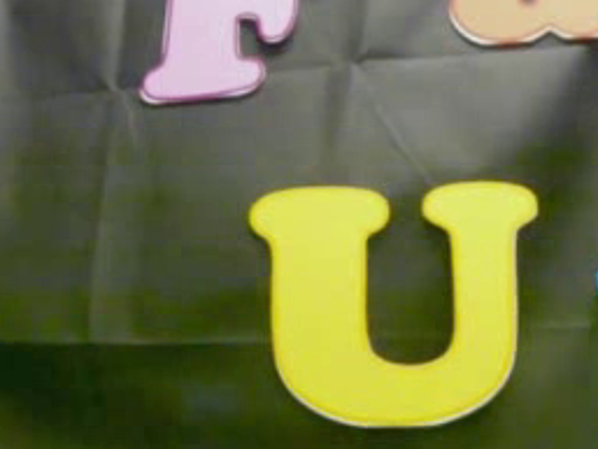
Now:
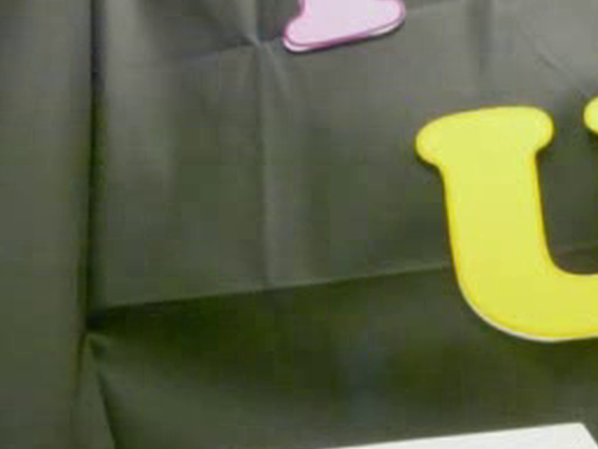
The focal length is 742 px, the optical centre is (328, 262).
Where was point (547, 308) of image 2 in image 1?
[361, 392]
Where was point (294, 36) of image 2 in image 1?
[151, 88]
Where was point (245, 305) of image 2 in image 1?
[63, 355]
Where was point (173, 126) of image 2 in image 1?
[20, 165]
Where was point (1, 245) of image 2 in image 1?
out of view
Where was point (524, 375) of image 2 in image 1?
out of view
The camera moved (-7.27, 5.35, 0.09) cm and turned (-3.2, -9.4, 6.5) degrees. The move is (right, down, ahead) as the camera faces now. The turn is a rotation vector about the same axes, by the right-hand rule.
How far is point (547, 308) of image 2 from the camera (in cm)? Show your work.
Same point in image 1: (361, 392)
Lens distortion: too large to triangulate
Estimated depth ≈ 90.9 cm
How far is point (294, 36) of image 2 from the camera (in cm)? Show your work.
Same point in image 1: (151, 88)
Lens distortion: too large to triangulate
Estimated depth ≈ 108.3 cm
